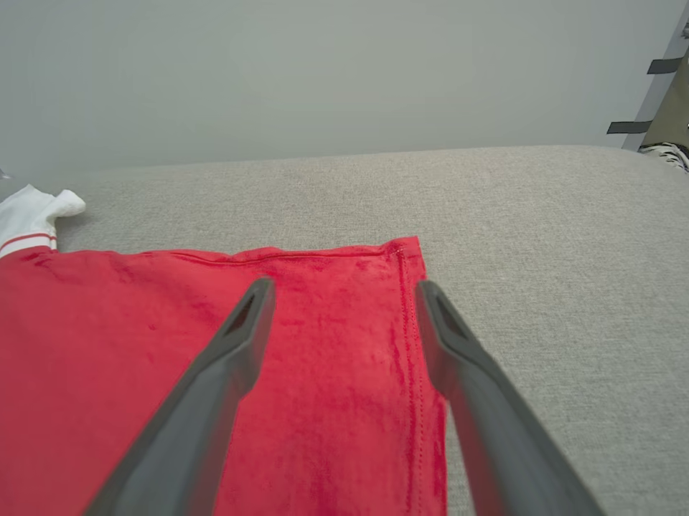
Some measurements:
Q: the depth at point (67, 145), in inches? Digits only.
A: 24.6
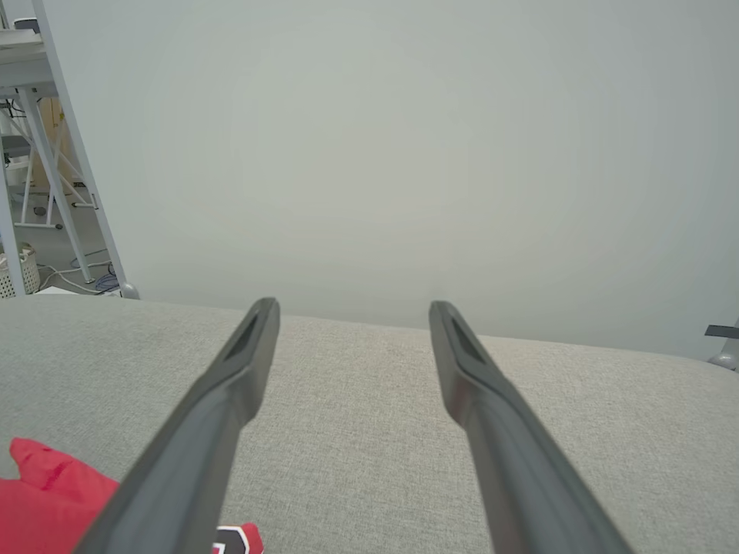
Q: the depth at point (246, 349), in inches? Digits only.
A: 3.4
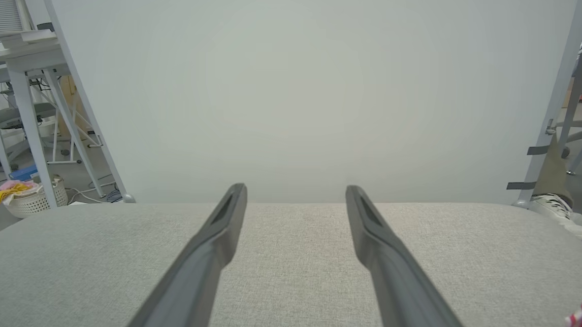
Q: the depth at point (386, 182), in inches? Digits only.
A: 26.0
